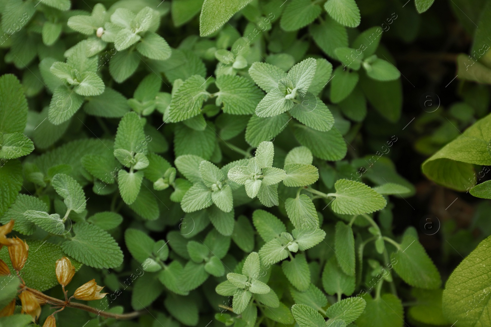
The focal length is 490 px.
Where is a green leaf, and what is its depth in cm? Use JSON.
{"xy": [93, 247], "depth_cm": 22.5}
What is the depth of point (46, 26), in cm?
25.5
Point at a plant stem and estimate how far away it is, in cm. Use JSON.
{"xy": [82, 306], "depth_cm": 22.1}
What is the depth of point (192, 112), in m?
0.234
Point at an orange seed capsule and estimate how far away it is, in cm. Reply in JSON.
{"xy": [89, 291], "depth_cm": 21.2}
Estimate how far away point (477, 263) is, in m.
0.223
